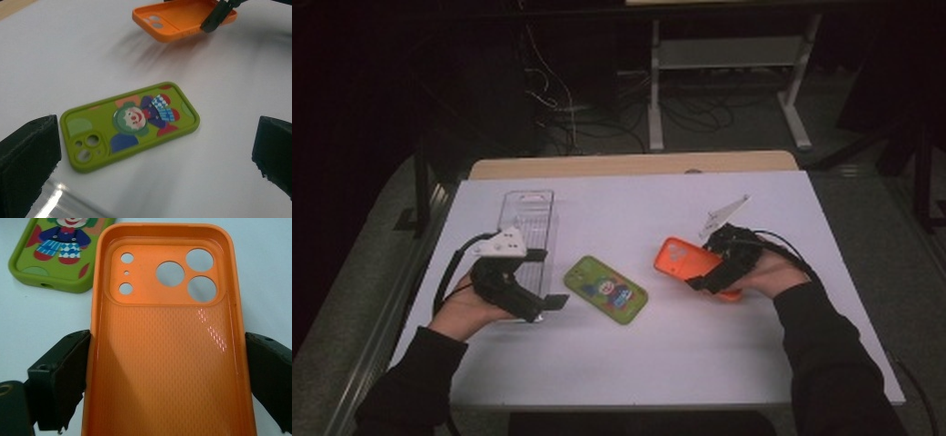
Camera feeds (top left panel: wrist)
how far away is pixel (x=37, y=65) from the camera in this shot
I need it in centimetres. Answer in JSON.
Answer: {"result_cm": 27.7}
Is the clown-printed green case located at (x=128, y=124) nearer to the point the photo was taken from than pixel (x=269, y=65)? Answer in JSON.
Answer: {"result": true}
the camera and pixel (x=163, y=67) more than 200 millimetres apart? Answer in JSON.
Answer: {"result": true}
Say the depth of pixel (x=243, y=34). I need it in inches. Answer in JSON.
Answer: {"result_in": 14.7}
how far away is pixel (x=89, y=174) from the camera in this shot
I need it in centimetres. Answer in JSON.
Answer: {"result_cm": 19.5}
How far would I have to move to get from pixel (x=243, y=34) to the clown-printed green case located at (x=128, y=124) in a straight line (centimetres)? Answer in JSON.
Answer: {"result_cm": 29.6}
